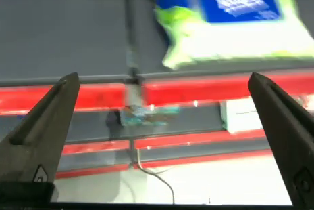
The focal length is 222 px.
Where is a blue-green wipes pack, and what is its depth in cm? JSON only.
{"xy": [238, 21], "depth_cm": 25.8}
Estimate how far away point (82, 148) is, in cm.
63.6
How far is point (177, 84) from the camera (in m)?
0.278
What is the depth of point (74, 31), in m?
0.288
